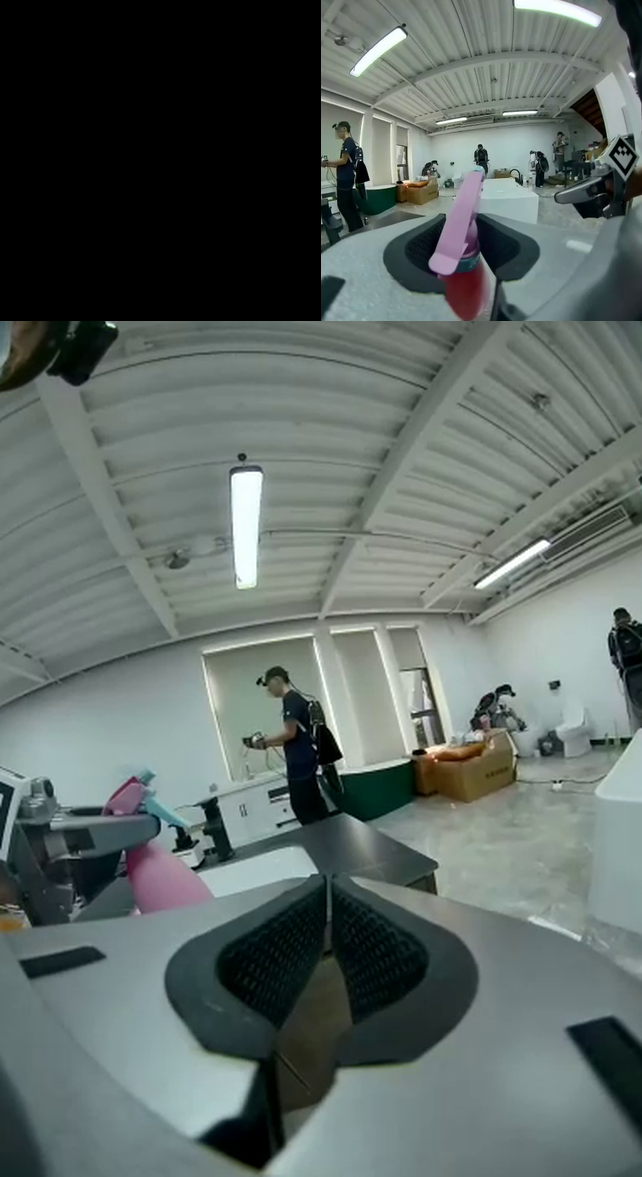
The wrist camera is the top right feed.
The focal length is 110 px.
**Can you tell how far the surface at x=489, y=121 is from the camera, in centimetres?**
Roughly 417.4 cm.

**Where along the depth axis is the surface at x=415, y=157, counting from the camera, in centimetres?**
Roughly 380.2 cm.

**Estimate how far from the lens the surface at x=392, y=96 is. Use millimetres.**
Roughly 1742 mm.

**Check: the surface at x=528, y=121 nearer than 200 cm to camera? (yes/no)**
No.

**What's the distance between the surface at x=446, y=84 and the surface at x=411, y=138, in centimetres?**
Roughly 263.5 cm.

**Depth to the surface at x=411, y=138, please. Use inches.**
Roughly 142.5 in.

